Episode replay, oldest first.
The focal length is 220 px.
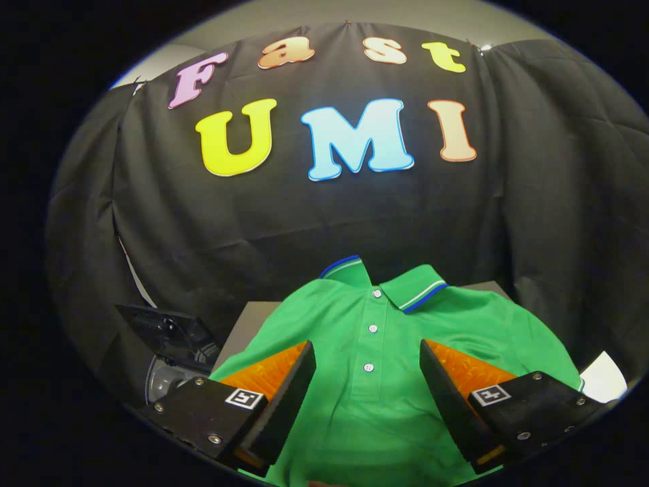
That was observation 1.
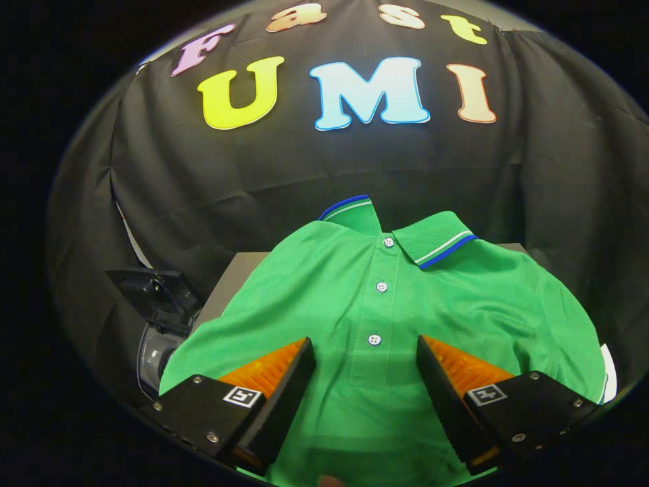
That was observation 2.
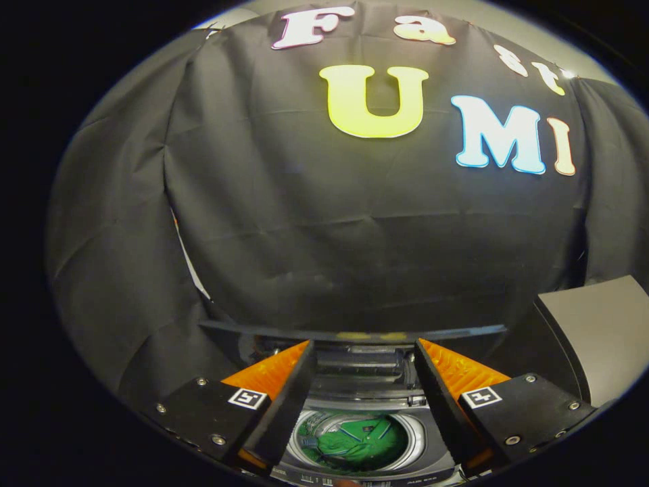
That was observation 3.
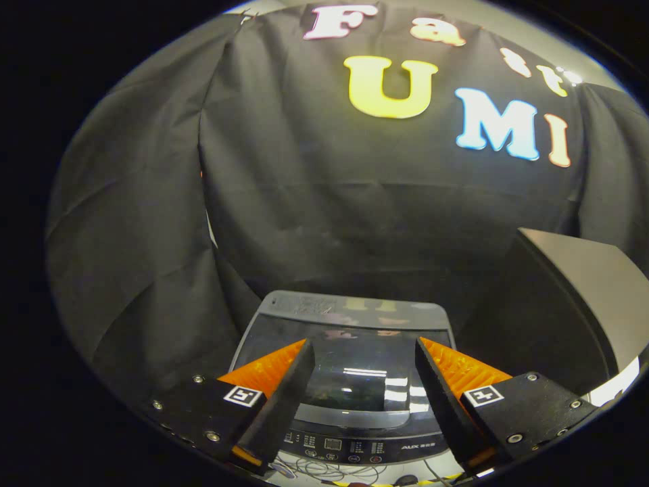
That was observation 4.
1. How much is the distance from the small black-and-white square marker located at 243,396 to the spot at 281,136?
Measured point to point, the small black-and-white square marker located at 243,396 and the spot at 281,136 are 0.738 m apart.
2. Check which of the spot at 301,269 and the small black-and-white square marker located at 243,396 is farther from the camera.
Out of the spot at 301,269 and the small black-and-white square marker located at 243,396, the one further from the camera is the spot at 301,269.
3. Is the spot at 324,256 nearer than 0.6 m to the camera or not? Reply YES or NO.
NO
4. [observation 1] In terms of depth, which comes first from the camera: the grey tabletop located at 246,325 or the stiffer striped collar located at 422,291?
Comparing how far the grey tabletop located at 246,325 and the stiffer striped collar located at 422,291 are from the camera, the nearer is the stiffer striped collar.
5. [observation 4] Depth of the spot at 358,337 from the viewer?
From the lens, the spot at 358,337 is about 0.355 m away.
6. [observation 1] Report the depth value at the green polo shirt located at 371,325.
In camera coordinates, the green polo shirt located at 371,325 has a depth of 0.186 m.
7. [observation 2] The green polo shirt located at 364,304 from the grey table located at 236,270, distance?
The grey table located at 236,270 lies at a distance from the green polo shirt located at 364,304 of about 0.179 m.
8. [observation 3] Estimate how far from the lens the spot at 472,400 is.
In camera coordinates, the spot at 472,400 has a depth of 0.048 m.
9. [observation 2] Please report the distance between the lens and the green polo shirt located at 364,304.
The depth of the green polo shirt located at 364,304 is 0.153 m.
